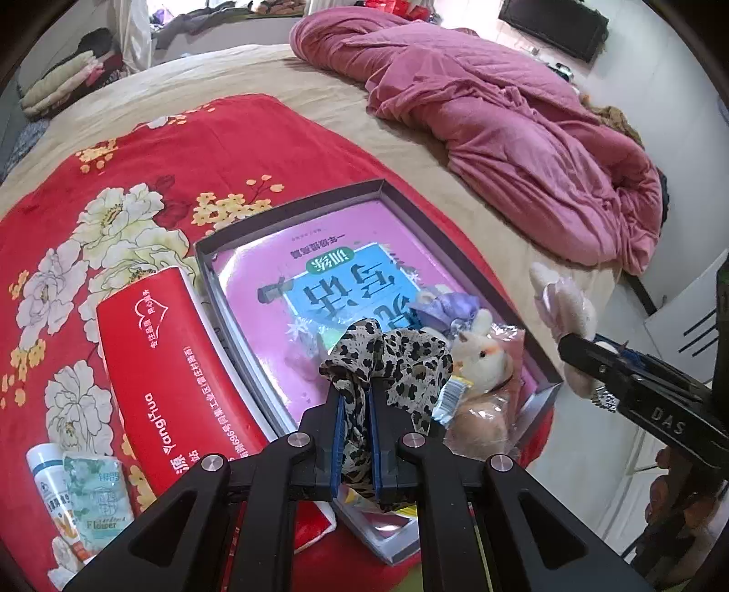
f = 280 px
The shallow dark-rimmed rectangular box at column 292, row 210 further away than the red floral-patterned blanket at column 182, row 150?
No.
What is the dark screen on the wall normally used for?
watching television
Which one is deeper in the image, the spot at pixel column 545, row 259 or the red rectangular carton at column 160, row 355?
The spot at pixel column 545, row 259.
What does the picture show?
A robot gripper holds a piece of fabric over an open box of items on a bed, with a carton, a tube and a packet nearby.
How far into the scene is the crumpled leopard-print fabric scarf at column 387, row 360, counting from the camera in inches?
4.7 in.
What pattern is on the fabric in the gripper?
It has a black and pale leopard print.
